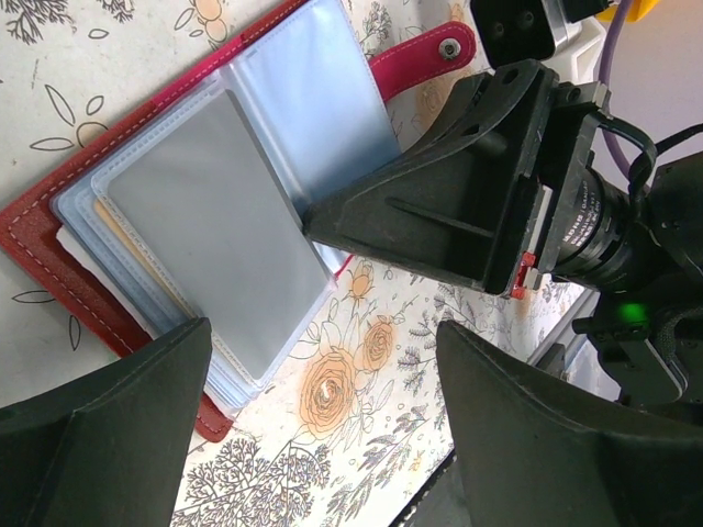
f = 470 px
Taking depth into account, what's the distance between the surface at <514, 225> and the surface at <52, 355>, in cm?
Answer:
17.2 centimeters
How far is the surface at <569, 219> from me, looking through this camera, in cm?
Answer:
21.9 centimeters
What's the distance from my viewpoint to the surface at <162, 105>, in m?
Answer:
0.142 meters
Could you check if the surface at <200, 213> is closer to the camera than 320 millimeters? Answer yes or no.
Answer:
yes
